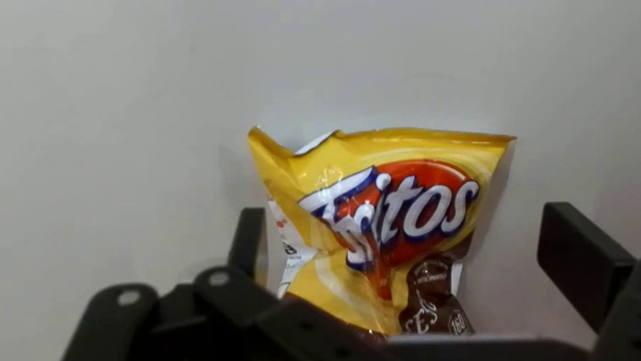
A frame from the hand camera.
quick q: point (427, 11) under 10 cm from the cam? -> no
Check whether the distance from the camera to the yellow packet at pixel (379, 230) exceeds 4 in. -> yes
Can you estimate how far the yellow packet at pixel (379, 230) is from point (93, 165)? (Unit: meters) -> Just about 0.145 m.
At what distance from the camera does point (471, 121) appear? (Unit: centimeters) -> 25.0 cm.
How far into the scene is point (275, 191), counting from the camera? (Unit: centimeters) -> It's roughly 23.4 cm from the lens.
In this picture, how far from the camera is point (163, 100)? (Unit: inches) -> Point (163, 100) sits about 9.6 in away.
